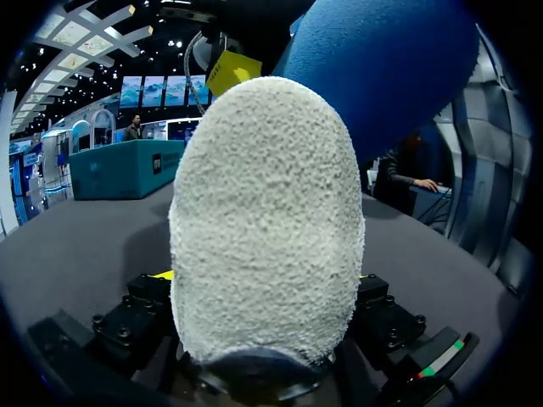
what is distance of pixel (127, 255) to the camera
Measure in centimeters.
15.8 centimeters
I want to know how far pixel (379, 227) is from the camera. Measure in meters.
0.262 meters
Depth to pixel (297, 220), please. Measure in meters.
0.045 meters
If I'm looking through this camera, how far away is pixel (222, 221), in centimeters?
4.5 centimeters
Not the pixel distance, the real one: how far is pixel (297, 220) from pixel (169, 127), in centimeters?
536.0 centimeters
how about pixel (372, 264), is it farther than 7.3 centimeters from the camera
Yes
